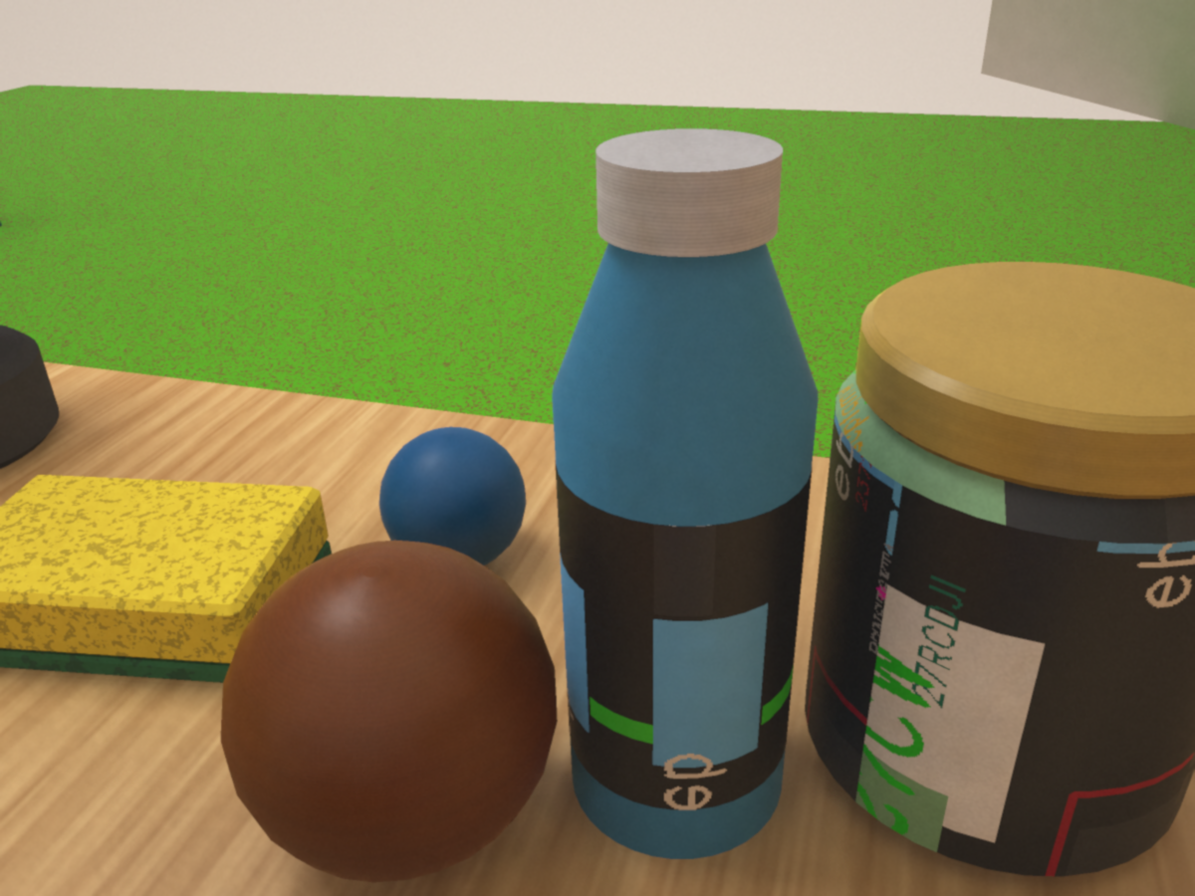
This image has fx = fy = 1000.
- camera range to the jar at 1013,565: 16.6 cm.
- depth of the point at 1047,395: 16.0 cm.
- the ball at 388,711 depth from viewpoint: 17.2 cm.
- the jar at 1013,565 → the sponge at 145,571 length: 20.9 cm.
- Euclidean distance the ball at 388,711 to the point at 1047,395: 12.1 cm.
- the sponge at 145,571 depth: 26.0 cm.
